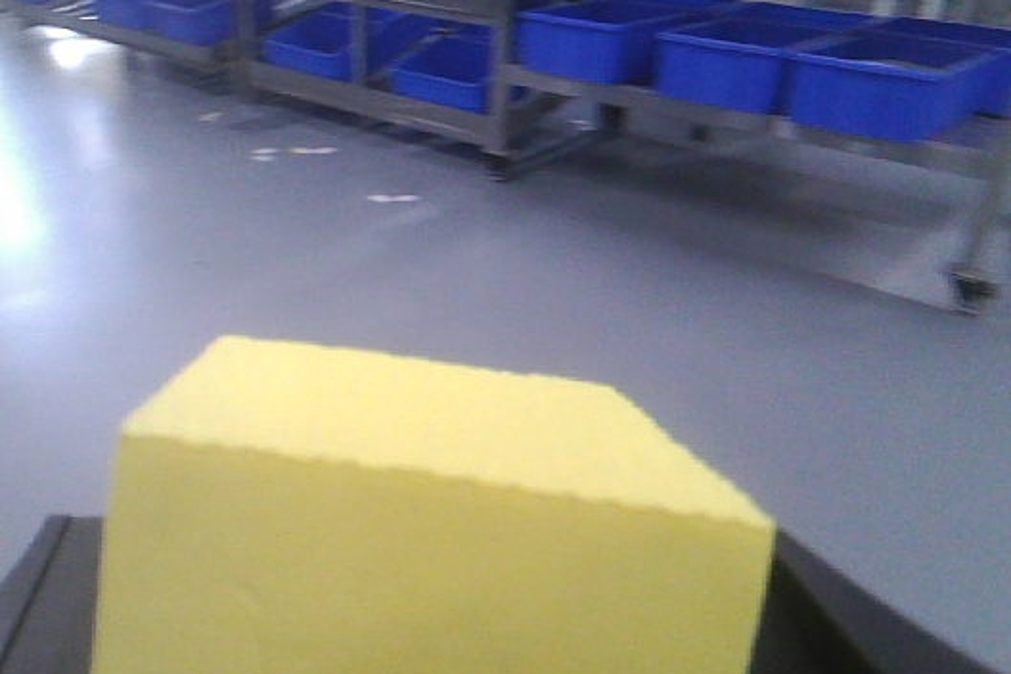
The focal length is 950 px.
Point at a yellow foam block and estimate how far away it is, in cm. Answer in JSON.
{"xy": [401, 583], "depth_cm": 7.8}
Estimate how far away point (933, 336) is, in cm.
221.8
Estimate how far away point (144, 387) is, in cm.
206.9
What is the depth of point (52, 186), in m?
3.148
